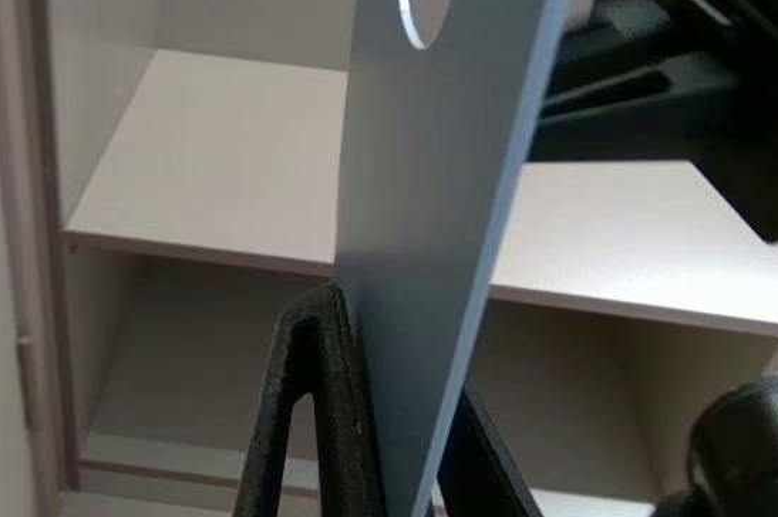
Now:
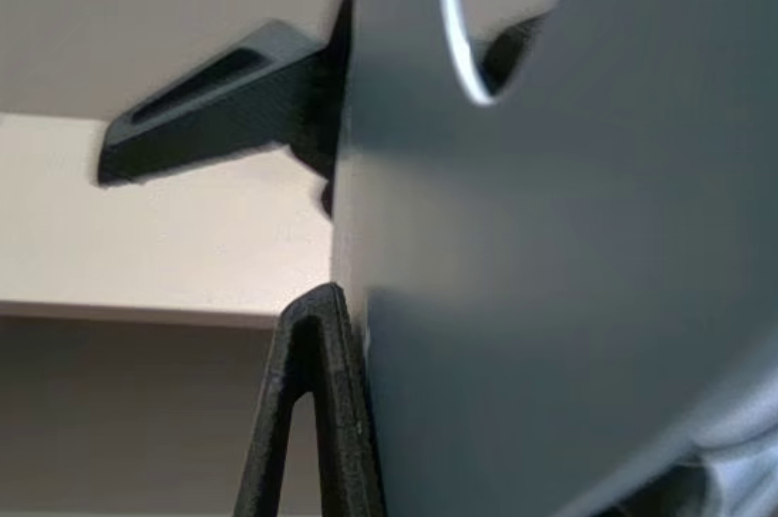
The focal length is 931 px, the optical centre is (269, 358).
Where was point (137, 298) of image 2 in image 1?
[272, 246]
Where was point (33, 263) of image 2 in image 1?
[175, 204]
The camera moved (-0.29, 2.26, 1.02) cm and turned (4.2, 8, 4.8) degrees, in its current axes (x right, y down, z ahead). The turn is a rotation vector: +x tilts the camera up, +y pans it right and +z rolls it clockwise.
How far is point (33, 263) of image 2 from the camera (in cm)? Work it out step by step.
In image 1: (175, 204)
Lens distortion: small
With the camera's turn undone = (175, 204) rotated by (-4.2, -8, -4.8) degrees = (32, 284)
Disparity in y = 284 − 263 = 21 px
Pixels from centre = 284 − 358 = -74 px
Depth = (focal length × move down − pixels from centre × move ahead) ÷ disparity = (931 × 2.26 − (-74) × 1.02) ÷ 21 = (2104.06 − (-75.48)) ÷ 21 = 2179.54 ÷ 21 = 103.8 cm
